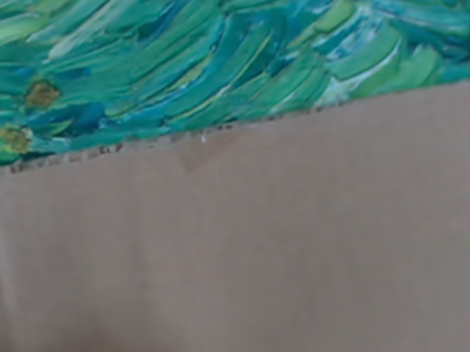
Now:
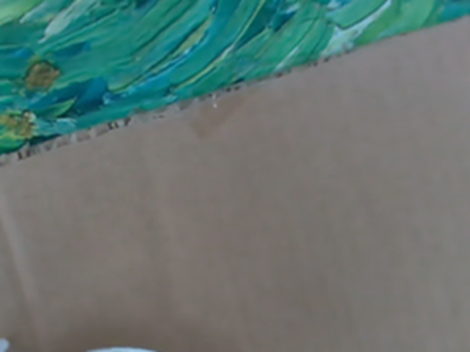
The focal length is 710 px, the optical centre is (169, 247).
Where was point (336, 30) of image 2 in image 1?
[333, 81]
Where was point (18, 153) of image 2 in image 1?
[11, 167]
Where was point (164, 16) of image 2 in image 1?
[166, 50]
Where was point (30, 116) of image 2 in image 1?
[28, 132]
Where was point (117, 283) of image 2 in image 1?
[93, 302]
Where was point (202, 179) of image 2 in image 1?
[186, 211]
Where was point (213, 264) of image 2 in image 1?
[188, 295]
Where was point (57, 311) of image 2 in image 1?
[33, 322]
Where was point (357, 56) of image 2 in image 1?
[351, 108]
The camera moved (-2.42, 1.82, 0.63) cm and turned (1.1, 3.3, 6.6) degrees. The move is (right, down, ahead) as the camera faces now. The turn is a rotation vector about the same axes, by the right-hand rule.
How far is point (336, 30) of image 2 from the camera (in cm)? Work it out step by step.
Match in image 1: (333, 81)
Lens distortion: small
With the camera's turn undone = (333, 81) rotated by (-1.1, -3.3, -6.6) degrees = (271, 82)
Shift in x = 271 - 336 = -65 px
Pixels from centre = 271 - 169 = 102 px
Depth = (focal length * move right - pixels from centre * move ahead) / shift = (710 * (-2.42) - 102 * 0.63) / (-65) = (-1718.2 - 64.26) / (-65) = -1782.46 / (-65) = 27.4 cm
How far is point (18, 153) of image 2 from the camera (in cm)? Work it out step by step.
Match in image 1: (11, 167)
Lens distortion: small
With the camera's turn undone = (11, 167) rotated by (-1.1, -3.3, -6.6) degrees = (-40, 201)
Shift in x = -40 - 18 = -58 px
Pixels from centre = -40 - 169 = -209 px
Depth = (focal length * move right - pixels from centre * move ahead) / shift = (710 * (-2.42) - (-209) * 0.63) / (-58) = (-1718.2 - (-131.67)) / (-58) = -1586.53 / (-58) = 27.4 cm
